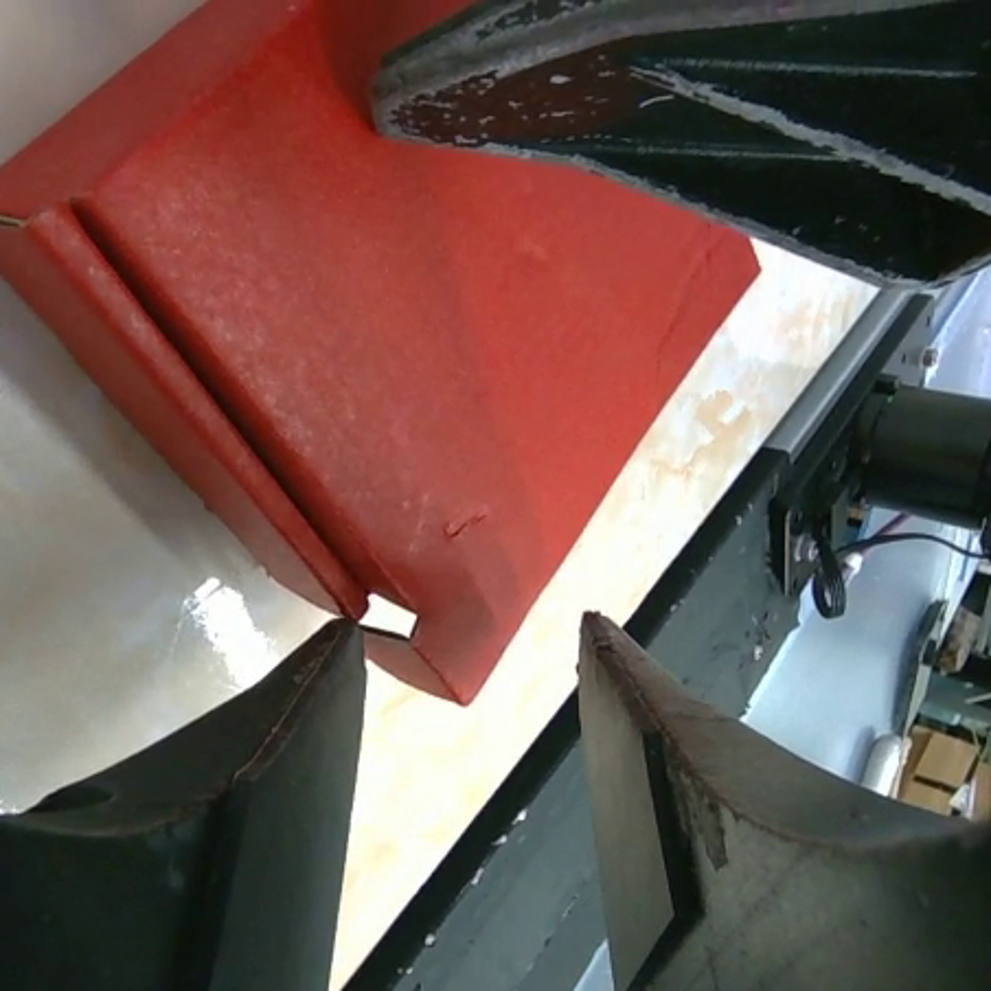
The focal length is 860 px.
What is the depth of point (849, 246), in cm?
11.5
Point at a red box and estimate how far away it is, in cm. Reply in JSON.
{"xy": [400, 351], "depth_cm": 12.6}
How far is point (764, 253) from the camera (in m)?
0.298
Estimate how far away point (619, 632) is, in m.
0.134
